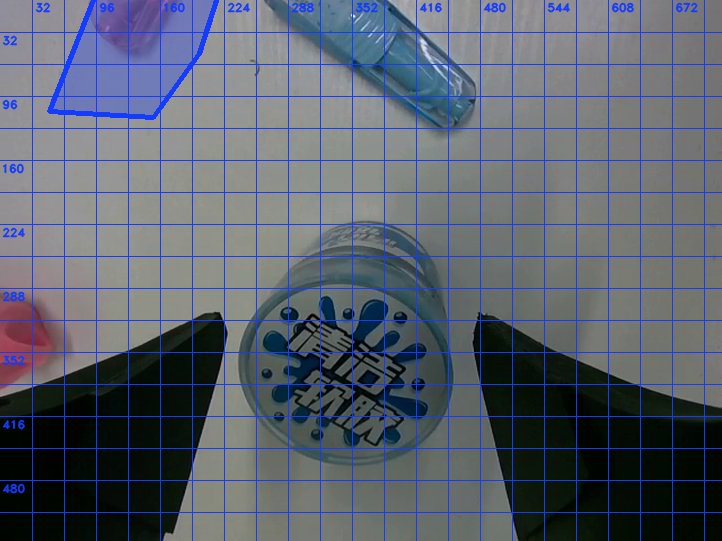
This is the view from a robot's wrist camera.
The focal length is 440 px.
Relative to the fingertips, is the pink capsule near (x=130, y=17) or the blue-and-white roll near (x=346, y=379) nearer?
the blue-and-white roll
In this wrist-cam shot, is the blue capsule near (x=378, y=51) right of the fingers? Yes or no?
yes
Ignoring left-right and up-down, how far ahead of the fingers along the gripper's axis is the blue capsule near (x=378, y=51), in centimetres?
7.5 centimeters
